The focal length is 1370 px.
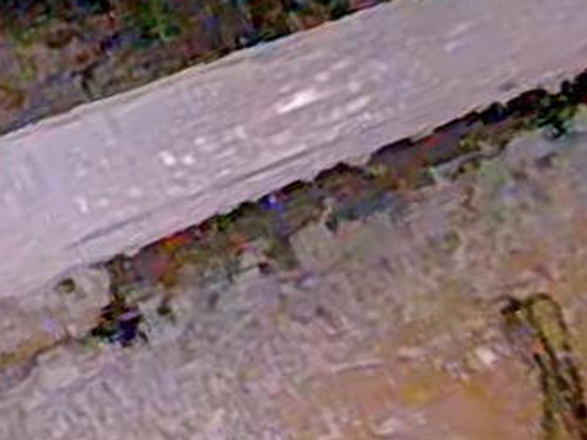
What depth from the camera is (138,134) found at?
744mm

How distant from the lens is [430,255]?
77.3 cm

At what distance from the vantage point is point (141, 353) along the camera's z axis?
70.3 cm

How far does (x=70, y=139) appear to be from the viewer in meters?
0.729

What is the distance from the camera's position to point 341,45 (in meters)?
0.818

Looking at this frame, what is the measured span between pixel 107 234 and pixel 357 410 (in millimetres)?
152

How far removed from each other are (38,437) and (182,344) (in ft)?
0.323

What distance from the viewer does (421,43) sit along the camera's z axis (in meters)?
0.829

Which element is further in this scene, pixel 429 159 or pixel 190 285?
pixel 429 159

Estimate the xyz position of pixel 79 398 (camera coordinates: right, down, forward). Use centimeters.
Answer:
(-10.5, 8.8, 67.0)

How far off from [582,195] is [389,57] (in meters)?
0.136

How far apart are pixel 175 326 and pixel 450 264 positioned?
157 millimetres

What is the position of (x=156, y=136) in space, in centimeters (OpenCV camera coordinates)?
(-7.5, -4.6, 74.7)

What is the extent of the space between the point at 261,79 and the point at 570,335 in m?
0.218

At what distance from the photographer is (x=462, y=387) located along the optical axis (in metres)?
0.684

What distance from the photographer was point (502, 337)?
0.715 m

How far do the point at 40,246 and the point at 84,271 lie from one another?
2.6 cm

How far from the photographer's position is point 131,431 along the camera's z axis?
2.141ft

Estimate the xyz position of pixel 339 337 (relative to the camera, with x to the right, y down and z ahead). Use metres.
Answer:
(0.023, 0.060, 0.717)
